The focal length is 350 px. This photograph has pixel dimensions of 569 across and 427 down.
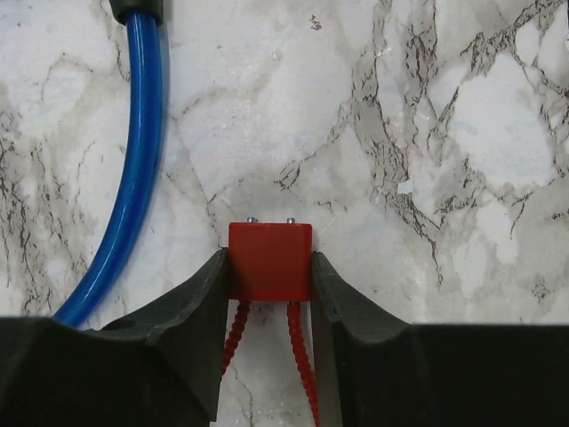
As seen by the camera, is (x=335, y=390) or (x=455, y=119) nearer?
(x=335, y=390)

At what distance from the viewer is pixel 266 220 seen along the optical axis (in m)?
0.156

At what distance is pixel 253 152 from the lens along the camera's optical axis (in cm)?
15.6

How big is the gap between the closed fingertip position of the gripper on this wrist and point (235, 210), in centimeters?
2.9

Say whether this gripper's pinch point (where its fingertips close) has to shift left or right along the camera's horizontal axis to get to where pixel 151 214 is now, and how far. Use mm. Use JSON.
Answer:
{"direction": "left", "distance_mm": 56}

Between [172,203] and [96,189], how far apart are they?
0.038 meters

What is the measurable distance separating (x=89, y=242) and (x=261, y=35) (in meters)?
0.124

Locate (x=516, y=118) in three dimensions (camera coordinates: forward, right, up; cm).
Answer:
(14.9, 9.9, 4.3)

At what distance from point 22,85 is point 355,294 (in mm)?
181

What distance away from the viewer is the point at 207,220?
15.8cm

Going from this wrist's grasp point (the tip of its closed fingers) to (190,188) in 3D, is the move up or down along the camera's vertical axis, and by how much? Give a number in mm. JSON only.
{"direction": "up", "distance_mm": 32}

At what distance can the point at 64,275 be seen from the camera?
0.163 meters

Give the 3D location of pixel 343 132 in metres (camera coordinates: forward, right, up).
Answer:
(0.154, 0.025, 0.038)

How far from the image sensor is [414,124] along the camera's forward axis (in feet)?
0.497

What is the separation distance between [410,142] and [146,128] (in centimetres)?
11.5

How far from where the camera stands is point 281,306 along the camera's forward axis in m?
0.155

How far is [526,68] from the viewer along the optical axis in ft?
0.487

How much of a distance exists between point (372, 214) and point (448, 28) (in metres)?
0.088

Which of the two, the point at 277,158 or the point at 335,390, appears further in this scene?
the point at 277,158

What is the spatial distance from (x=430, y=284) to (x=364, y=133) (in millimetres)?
72

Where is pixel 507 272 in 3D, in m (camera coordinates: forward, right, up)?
(0.148, 0.095, -0.024)

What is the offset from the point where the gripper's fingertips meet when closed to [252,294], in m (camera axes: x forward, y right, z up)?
(-0.010, -0.007, -0.012)

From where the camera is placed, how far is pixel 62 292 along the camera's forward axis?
0.163 metres

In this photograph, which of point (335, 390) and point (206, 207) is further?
point (206, 207)

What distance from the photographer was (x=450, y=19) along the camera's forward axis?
0.494ft
